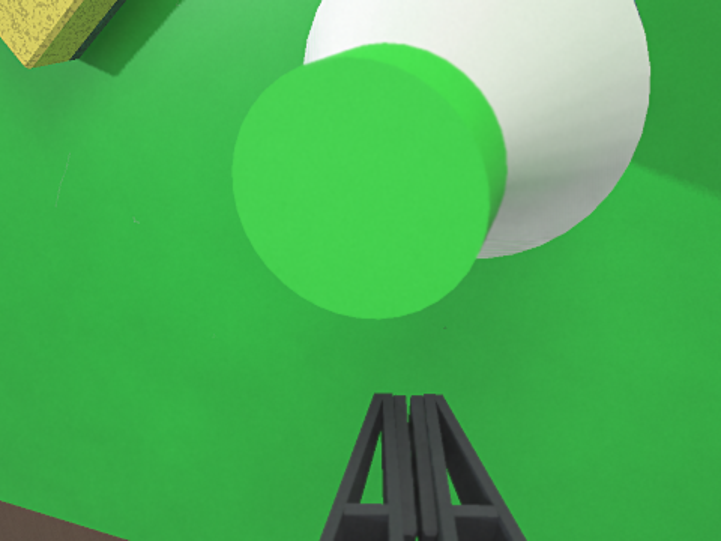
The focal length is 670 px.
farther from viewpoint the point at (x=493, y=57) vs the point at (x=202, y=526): The point at (x=202, y=526)
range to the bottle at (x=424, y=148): 6.9 centimetres
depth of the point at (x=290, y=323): 33.2 centimetres
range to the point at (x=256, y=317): 33.8 centimetres
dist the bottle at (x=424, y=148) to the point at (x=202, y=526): 40.6 centimetres
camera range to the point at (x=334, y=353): 33.1 centimetres
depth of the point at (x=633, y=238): 26.0 centimetres
